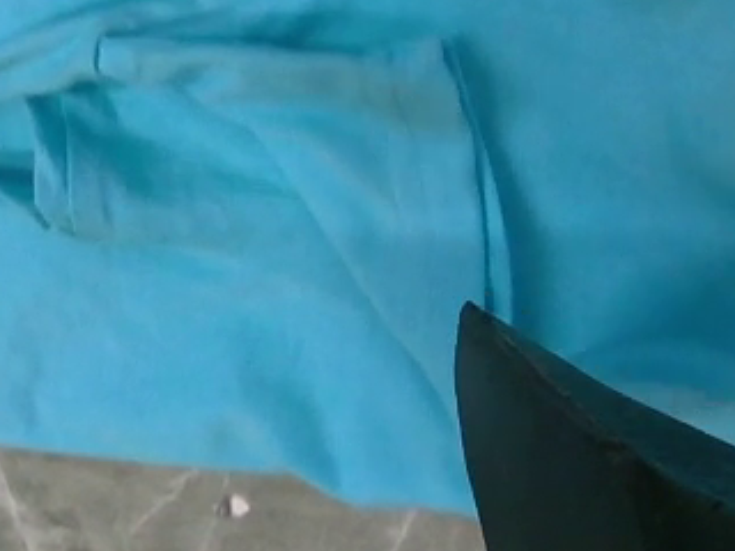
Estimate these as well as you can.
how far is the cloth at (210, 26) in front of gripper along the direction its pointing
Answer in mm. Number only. 92
